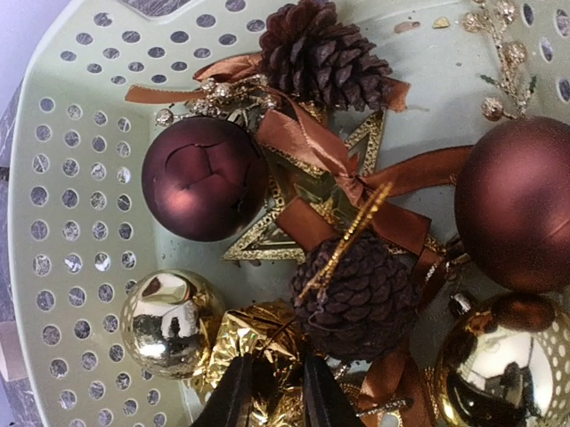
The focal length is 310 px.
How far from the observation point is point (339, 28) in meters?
0.095

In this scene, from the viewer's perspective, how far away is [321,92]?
10.0 centimetres

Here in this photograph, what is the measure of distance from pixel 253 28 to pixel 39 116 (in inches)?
4.11

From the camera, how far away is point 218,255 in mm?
139

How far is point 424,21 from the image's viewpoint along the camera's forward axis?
10.0cm

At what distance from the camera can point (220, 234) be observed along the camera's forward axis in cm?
10.8

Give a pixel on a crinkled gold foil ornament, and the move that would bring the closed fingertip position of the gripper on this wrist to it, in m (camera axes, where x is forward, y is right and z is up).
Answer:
[258,342], offset (-0.002, -0.006, 0.011)

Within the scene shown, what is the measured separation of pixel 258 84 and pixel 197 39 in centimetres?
3.5

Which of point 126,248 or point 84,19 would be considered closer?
point 84,19

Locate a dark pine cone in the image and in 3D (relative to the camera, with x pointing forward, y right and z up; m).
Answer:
(361, 298), at (0.075, 0.022, -0.022)

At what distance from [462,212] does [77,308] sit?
0.492 ft

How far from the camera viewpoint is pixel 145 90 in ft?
0.452

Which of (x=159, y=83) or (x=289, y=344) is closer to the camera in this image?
(x=289, y=344)

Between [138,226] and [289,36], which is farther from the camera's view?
[138,226]

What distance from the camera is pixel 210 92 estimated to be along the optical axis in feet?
0.441

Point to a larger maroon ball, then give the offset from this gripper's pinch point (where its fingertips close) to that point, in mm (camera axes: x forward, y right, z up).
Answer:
(521, 205), offset (-37, 57, 54)

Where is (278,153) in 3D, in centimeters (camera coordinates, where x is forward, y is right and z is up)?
(12.3, 0.1, 2.5)

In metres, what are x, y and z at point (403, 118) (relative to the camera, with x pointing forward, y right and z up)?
(0.104, 0.048, 0.036)

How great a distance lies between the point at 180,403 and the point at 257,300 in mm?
85

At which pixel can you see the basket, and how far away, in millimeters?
(71,178), 118 millimeters

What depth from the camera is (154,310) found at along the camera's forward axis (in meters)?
0.110
